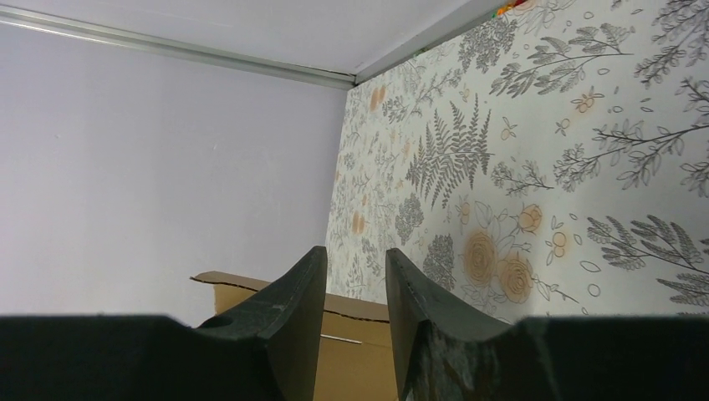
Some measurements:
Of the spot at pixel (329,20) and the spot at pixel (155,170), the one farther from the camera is the spot at pixel (155,170).
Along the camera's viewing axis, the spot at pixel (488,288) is 0.248 meters out.
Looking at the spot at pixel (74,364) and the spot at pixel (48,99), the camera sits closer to the spot at pixel (74,364).
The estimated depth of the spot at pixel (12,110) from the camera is 0.712 meters.
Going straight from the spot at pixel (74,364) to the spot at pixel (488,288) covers 0.250 meters.
